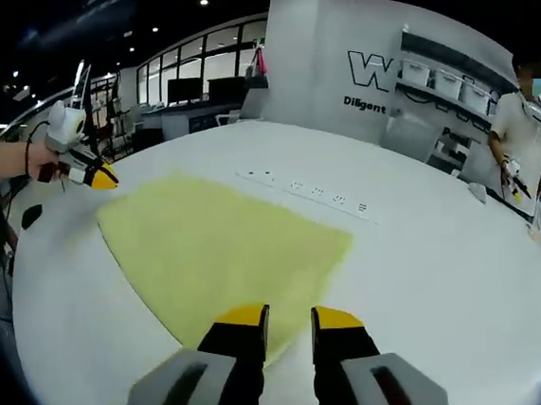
Not the pixel distance, the real one: how far is the spot at x=251, y=104 from the spot at x=273, y=255 in centimeters? A rough figure will do.
215 centimeters
Given 300 centimeters, is the spot at x=251, y=104 nearer the camera than that? (Y/N)
Y
camera to the spot at x=406, y=154 distance pls
Report lengths in centimeters. A rough figure will do.
133 centimeters
Estimate how far from the lens the spot at x=293, y=279 is. Report lengths in centimeters. A rough figure will do.
18 centimeters
From this vantage point, how far off is the spot at x=273, y=255 in centimeters? A rough figure will do.
21 centimeters
Is the distance from the camera to the spot at x=271, y=226 smaller than the distance from the camera to the spot at x=290, y=94? (Y/N)
Y
What's the camera's distance to the spot at x=253, y=184 in centimeters? A rough figure will do.
36 centimeters
